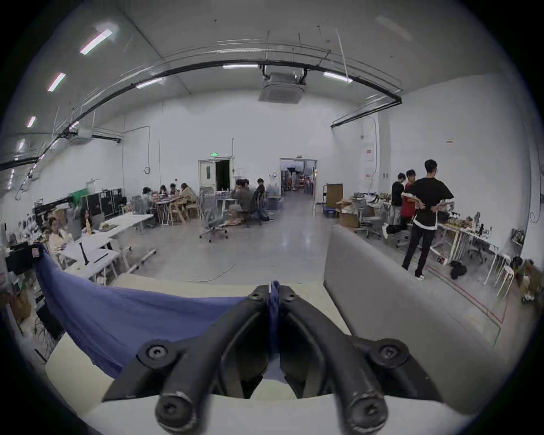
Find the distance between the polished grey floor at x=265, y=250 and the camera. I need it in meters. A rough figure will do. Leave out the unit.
2.93

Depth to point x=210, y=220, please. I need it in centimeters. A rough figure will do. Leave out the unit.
309

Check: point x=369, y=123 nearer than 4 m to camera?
no

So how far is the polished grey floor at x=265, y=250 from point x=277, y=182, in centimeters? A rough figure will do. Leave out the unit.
436

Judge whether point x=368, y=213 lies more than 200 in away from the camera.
no

